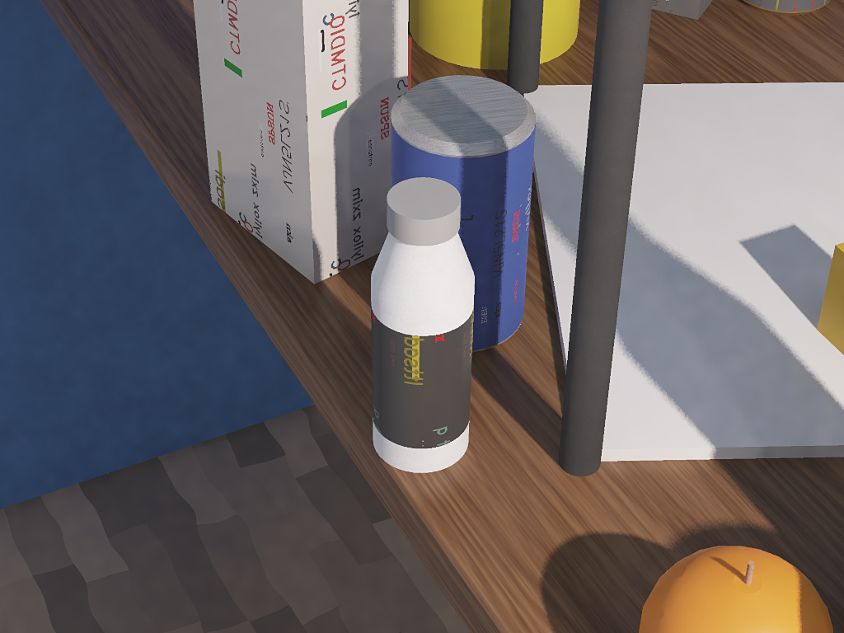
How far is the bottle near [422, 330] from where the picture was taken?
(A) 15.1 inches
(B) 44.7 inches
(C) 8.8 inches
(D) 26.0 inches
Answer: D
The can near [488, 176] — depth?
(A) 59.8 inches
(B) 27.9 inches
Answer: B
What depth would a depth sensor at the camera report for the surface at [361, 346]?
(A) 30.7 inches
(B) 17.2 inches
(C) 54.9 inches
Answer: A
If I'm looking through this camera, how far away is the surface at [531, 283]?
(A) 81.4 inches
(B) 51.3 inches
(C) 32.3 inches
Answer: C
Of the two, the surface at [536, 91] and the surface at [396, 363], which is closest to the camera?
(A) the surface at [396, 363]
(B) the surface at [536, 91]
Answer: A
